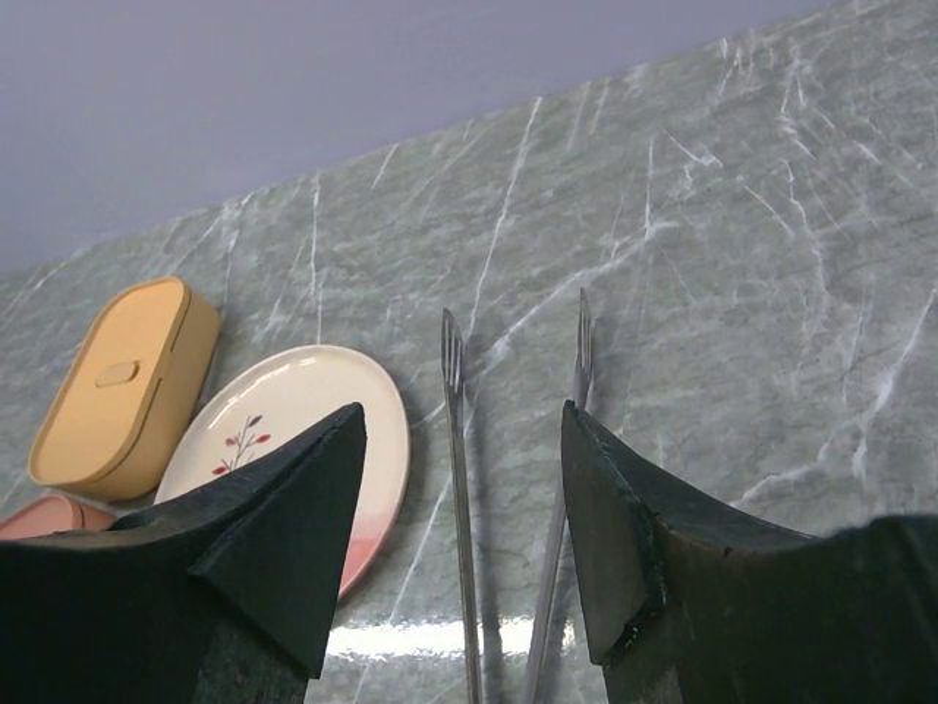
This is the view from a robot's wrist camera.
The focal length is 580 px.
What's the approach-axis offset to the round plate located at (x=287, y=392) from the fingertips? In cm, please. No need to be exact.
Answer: 17
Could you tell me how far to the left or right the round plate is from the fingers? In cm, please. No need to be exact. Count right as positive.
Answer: -14
